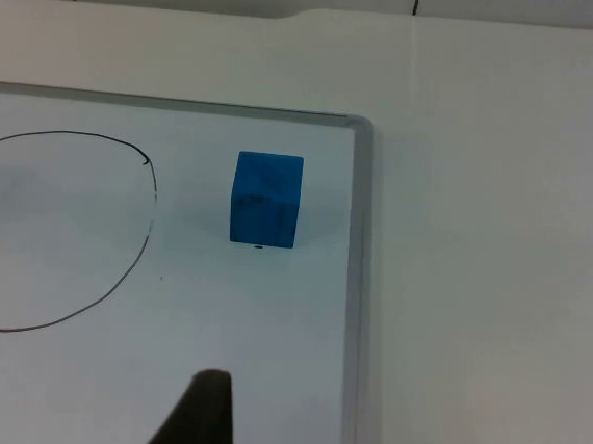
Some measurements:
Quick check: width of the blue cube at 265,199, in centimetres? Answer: Best guess: 4.8cm.
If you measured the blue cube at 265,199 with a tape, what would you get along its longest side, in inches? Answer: About 2.7in, I think.
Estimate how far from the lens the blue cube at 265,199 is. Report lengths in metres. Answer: 0.445m or so.
